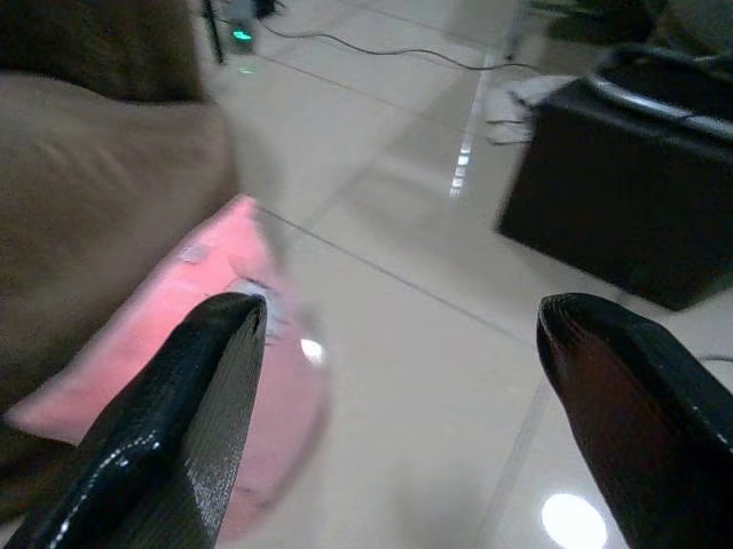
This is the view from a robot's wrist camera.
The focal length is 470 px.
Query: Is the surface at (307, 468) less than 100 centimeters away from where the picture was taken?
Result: yes
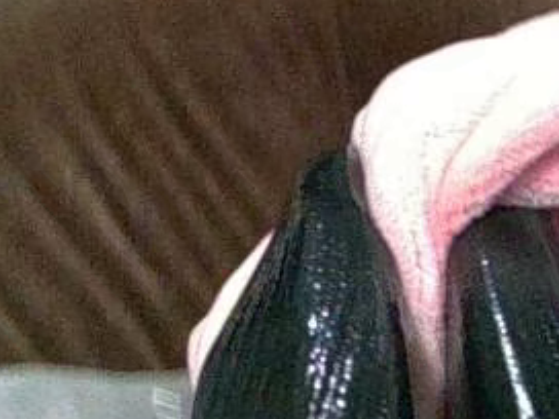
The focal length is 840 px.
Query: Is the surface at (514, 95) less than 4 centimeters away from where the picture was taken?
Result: no
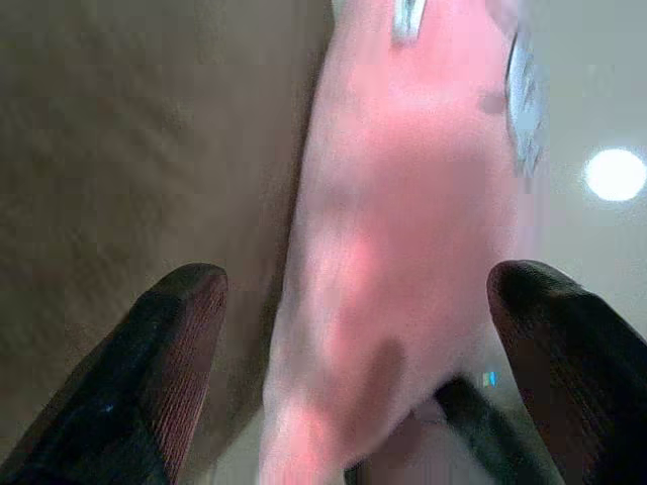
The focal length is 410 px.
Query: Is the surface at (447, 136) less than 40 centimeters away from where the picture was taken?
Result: yes
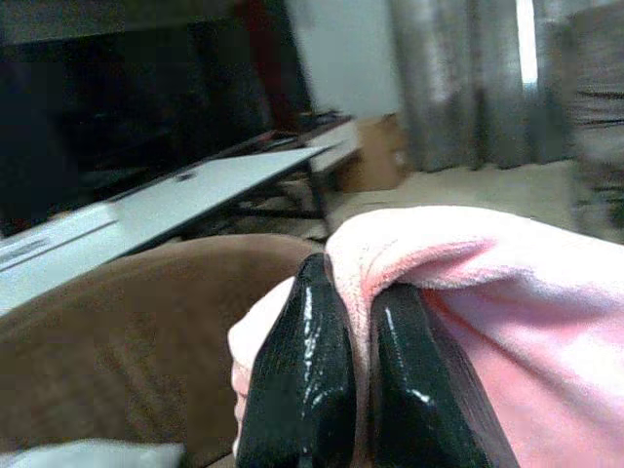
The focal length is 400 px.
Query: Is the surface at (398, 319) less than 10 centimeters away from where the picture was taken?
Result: yes
